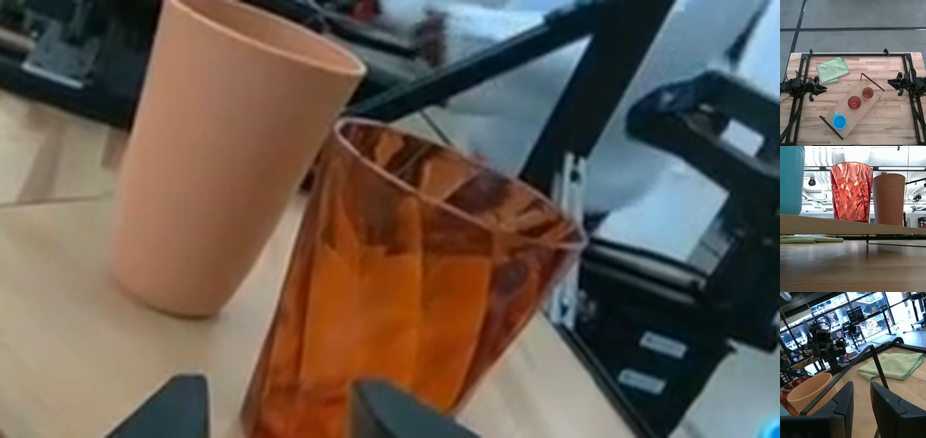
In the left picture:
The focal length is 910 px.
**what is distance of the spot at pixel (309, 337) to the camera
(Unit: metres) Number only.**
0.318

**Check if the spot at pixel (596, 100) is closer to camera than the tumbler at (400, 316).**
No.

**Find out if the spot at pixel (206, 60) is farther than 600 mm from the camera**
No.

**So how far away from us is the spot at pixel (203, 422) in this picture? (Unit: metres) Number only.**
0.091

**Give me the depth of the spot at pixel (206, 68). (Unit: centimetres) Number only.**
35.1

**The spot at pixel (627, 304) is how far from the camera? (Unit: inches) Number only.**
37.1

